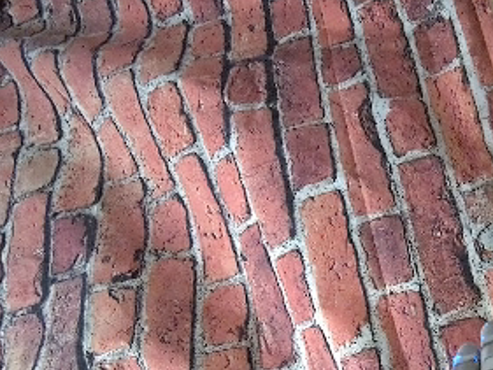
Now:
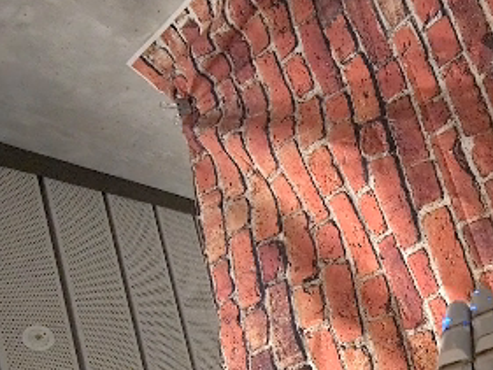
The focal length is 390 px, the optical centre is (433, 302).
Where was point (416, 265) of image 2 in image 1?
[287, 274]
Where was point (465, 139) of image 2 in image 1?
[379, 101]
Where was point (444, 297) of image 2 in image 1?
[322, 326]
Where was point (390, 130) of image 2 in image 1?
[273, 75]
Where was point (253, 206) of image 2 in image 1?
[66, 161]
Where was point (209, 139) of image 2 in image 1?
[11, 55]
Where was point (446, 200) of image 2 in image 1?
[340, 182]
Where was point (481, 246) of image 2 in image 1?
[385, 256]
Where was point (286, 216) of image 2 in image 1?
[113, 182]
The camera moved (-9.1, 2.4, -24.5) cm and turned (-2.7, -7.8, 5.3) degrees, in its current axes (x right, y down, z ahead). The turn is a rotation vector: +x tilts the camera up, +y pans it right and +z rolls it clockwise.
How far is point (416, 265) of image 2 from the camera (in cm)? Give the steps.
Same point in image 1: (287, 274)
Lens distortion: small
With the camera's turn undone = (287, 274) rotated by (2.7, 7.8, -5.3) degrees = (342, 268)
Shift in x = 342 − 416 = -74 px
Pixels from centre = 342 − 433 = -91 px
Depth = (focal length × move right − pixels from centre × move ahead) / shift = (390 × (-9.1) − (-91) × (-24.5)) / (-74) = (-3549 − 2229.5) / (-74) = -5778.5 / (-74) = 78.1 cm
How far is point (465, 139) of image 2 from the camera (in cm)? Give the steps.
Same point in image 1: (379, 101)
Lens distortion: small, but non-square pixels can throw off triangulation
Estimated depth ≈ 77.9 cm
